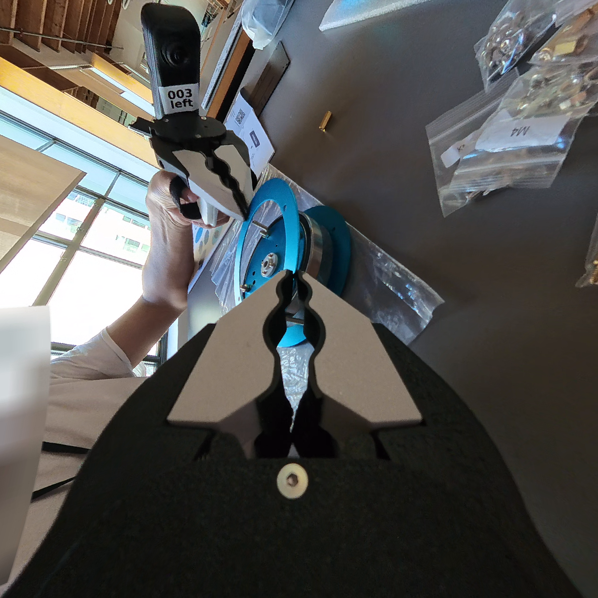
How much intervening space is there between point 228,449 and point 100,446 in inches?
1.14

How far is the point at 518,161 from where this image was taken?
0.10 meters

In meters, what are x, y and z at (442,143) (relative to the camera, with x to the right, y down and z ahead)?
(0.078, -0.084, 0.143)

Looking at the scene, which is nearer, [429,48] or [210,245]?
[429,48]

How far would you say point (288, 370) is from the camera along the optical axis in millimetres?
194

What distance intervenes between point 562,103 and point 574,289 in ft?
0.23

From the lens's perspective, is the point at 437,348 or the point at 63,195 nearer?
the point at 437,348

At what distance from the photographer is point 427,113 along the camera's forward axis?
0.16 metres

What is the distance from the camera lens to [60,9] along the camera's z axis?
168.80 inches

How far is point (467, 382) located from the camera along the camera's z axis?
0.10 m

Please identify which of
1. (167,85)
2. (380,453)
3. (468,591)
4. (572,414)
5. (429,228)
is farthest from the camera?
(167,85)

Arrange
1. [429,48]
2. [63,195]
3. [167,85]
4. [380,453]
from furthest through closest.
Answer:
[63,195], [167,85], [429,48], [380,453]

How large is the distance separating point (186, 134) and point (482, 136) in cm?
26.2

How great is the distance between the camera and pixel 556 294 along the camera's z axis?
92 millimetres

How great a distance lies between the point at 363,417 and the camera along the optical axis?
0.210ft

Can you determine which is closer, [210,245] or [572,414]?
[572,414]

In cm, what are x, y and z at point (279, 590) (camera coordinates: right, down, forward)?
(-0.3, 4.2, 3.7)

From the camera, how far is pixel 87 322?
6.720 feet

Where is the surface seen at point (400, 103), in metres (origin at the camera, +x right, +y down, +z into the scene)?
(0.070, -0.135, 0.182)

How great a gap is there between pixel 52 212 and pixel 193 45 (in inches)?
120.85

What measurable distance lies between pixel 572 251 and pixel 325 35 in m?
0.38

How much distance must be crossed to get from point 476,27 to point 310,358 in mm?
210

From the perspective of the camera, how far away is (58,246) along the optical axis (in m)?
2.40
